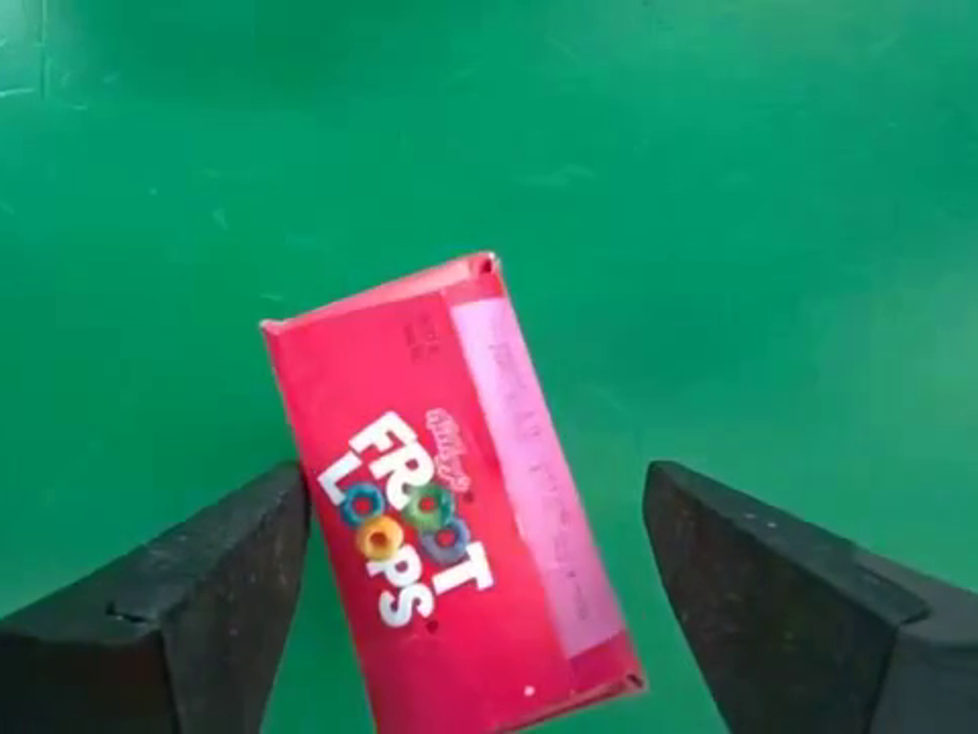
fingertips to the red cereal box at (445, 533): 13 millimetres
